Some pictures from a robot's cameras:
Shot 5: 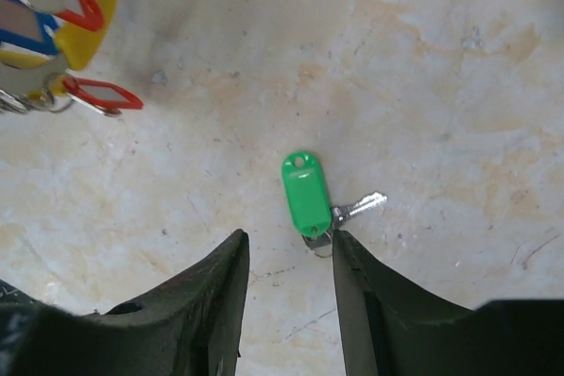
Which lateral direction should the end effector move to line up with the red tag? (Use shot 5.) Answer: left
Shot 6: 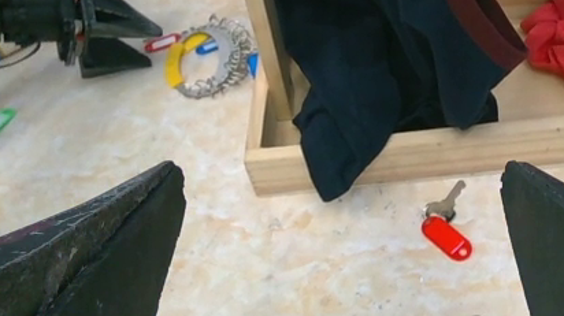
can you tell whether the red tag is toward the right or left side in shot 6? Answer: right
